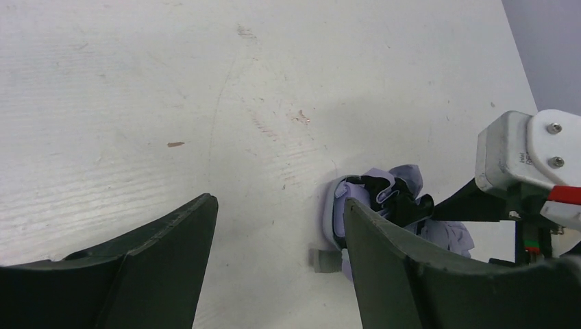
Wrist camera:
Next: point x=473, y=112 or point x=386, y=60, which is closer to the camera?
point x=386, y=60
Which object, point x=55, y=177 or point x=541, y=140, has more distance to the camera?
point x=55, y=177
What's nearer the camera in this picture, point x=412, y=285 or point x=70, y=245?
point x=412, y=285
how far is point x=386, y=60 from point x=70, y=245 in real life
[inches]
15.0
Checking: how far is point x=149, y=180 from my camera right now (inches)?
8.6
